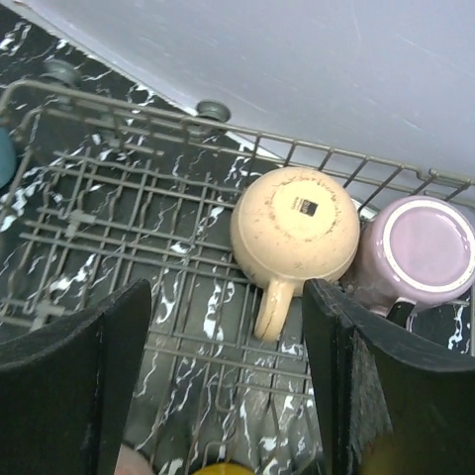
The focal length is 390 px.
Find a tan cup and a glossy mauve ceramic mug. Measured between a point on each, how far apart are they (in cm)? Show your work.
Tan cup: at (294, 232), depth ≈ 27.1 cm
Glossy mauve ceramic mug: at (418, 259), depth ≈ 28.0 cm
Gap in the image plane ≈ 9.3 cm
Depth gap = 28.0 − 27.1 = 0.9 cm
Total distance = √(gap in the image plane² + depth gap²) = √(9.3² + 0.9²) = 9.3 cm
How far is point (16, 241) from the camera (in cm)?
34.5
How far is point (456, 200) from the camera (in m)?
0.342
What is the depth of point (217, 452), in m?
0.314
